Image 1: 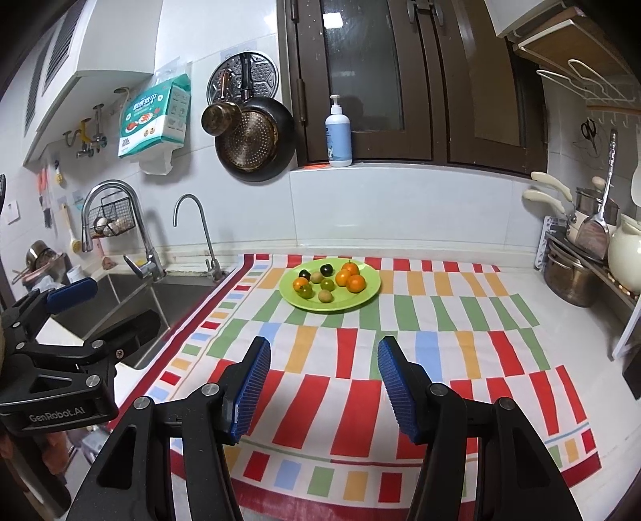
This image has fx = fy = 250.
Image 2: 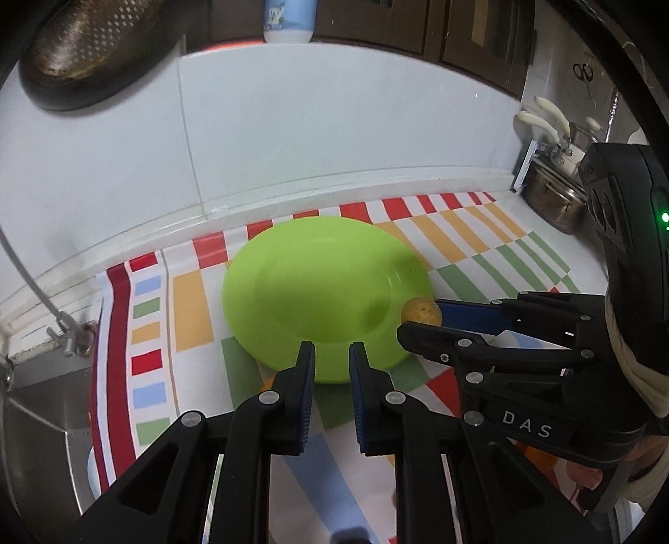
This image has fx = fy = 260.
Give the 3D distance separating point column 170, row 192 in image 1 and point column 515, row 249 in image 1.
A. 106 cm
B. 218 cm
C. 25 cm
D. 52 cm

A.

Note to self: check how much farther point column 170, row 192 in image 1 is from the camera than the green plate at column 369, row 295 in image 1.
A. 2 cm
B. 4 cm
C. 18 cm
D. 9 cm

C.

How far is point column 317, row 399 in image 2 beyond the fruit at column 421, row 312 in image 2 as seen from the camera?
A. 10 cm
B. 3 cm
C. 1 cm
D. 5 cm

D.

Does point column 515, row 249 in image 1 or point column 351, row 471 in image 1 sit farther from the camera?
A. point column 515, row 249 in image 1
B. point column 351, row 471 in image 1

A.

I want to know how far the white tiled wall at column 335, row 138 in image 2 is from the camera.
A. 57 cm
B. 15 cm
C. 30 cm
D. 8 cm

C.

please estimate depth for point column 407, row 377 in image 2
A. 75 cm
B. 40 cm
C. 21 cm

C.

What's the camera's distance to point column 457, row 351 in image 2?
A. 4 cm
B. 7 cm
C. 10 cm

C.

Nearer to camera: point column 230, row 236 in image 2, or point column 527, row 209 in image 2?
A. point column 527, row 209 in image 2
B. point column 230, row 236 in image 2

B.

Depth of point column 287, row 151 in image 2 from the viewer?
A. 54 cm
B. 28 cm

B.

